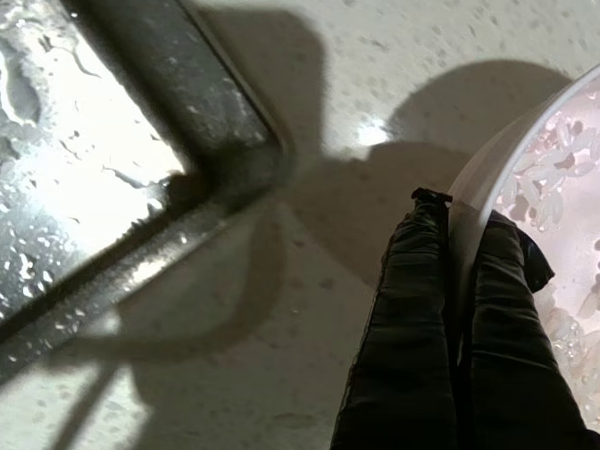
How far back from the lens is the point at x=110, y=285, in millimetres? Tell me briefly. Depth: 203 mm.
Find the distance between the point at x=500, y=92 and the camera. Measure in millimetres. Tell me briefly. It's roughly 220 mm from the lens.
Guess how far the point at x=174, y=421 is from the lens. Measure in millimetres. Tell me briefly. Roughly 203 mm from the viewpoint.
In this picture, how far from the camera is the point at x=399, y=110, in millimetres? Tell me briefly. 214 mm or so.
Depth to the point at x=12, y=198, please. Measure in millimetres. Tell me briefly. 203 mm.
